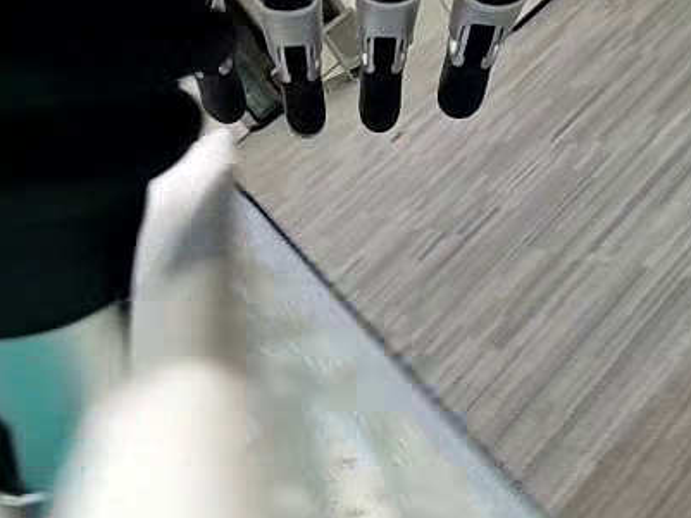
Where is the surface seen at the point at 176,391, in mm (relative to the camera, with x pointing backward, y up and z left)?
(-123, -30, 38)

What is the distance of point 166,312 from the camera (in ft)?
0.448

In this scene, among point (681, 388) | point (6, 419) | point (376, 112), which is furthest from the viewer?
point (681, 388)

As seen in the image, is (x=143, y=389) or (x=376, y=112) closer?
(x=143, y=389)

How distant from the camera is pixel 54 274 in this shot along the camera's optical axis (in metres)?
0.079

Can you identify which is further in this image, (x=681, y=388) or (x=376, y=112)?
(x=681, y=388)

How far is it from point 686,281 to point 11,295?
1329 mm

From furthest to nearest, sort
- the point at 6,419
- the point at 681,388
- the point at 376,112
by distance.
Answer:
the point at 681,388
the point at 376,112
the point at 6,419

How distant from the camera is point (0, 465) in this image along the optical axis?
0.111 metres

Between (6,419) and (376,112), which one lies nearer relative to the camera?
(6,419)

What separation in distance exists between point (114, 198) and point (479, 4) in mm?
90

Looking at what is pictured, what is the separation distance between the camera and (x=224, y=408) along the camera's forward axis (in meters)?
0.126

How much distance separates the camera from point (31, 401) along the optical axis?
0.362 feet

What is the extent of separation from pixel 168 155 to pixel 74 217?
0.045 ft

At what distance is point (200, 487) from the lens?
4.44 inches

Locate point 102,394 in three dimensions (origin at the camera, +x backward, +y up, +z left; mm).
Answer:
(-117, -29, 53)

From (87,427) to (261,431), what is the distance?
0.177 feet

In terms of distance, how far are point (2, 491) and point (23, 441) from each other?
1.2 centimetres

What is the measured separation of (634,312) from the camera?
3.887 feet

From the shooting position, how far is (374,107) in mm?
197

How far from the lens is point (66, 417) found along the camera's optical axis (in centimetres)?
11.4

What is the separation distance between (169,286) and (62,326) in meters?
0.035

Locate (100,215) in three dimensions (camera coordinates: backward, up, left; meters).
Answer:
(-0.068, 0.005, 0.031)
